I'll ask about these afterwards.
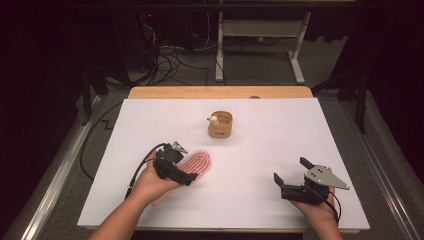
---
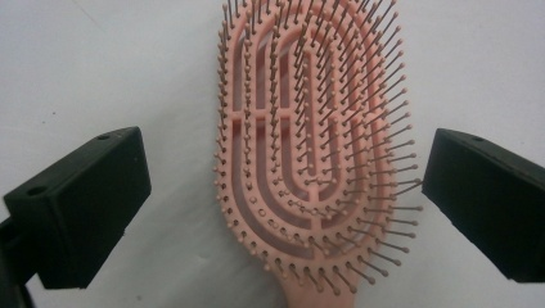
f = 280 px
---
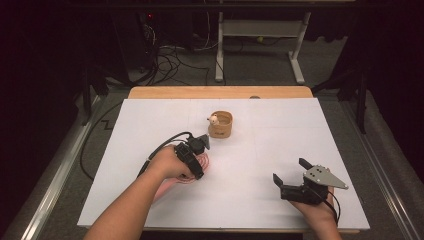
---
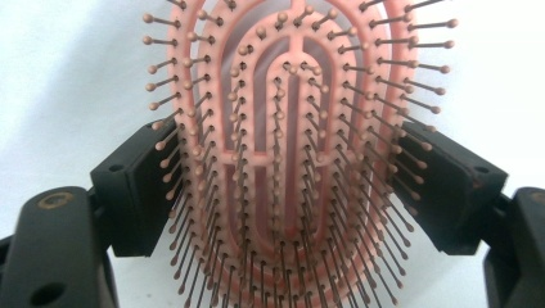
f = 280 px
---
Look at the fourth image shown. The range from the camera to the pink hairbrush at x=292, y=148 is 8.8 cm.
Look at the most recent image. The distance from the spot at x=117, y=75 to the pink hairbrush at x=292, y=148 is 8.1 cm.
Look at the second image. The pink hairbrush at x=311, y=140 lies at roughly 11.0 cm from the camera.
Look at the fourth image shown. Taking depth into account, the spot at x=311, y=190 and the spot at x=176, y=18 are 6.5 cm apart.
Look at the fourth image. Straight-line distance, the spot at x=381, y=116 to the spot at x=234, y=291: 8.3 cm.
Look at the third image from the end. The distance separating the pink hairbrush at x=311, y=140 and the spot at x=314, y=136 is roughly 0.2 cm.
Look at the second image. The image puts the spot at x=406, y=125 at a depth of 12.8 cm.
